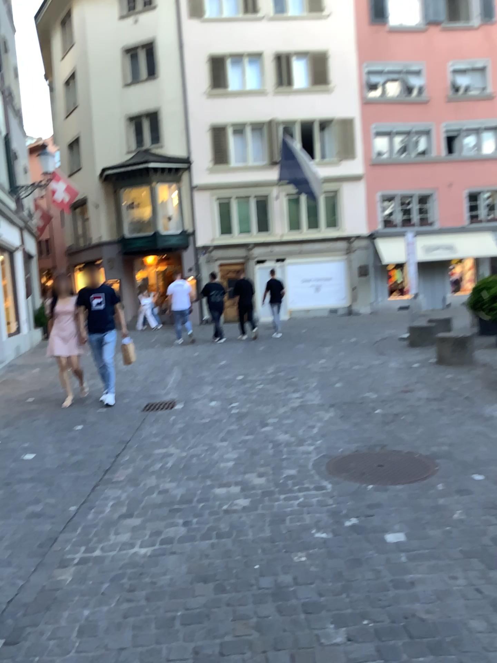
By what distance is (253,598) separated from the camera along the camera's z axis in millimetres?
2242

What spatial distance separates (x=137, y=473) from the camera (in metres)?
3.93

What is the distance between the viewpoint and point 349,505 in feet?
10.1

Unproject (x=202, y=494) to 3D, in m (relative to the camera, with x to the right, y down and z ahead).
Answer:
(-0.28, 1.06, 3.42)

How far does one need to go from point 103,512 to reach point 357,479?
157 cm

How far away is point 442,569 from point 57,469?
291 cm

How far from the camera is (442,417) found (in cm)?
461

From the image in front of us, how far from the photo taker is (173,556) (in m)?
2.65

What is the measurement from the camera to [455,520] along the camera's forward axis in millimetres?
2789

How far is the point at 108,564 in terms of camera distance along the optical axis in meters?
2.64

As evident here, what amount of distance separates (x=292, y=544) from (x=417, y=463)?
1.33m

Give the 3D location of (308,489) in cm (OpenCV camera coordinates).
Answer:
(37, 101, 335)

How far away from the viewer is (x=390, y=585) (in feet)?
7.34

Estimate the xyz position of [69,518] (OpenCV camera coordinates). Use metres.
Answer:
(-1.04, 1.14, 3.23)

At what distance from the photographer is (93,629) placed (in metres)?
2.14
